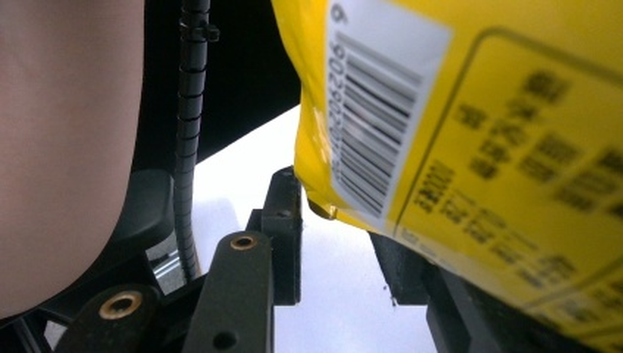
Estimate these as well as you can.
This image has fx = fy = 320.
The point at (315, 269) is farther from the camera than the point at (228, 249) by 16.8 cm.
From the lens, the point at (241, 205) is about 31.4 cm away.
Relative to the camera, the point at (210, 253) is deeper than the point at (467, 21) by 25.3 cm.
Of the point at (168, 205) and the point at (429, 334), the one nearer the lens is the point at (429, 334).
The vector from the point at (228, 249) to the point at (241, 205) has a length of 24.7 cm.
